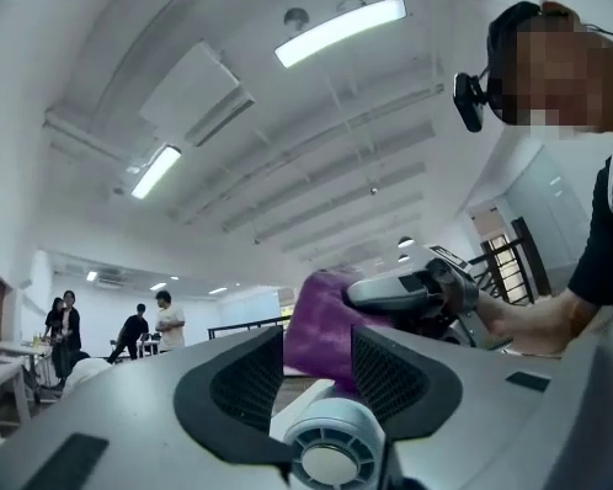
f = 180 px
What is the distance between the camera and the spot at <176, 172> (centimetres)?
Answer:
Its depth is about 253.9 cm.
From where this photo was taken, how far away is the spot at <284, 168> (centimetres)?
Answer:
Approximately 319.3 cm.
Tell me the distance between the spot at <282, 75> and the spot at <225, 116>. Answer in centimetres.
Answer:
Around 88.4 cm.
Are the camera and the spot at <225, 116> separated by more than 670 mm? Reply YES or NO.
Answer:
YES
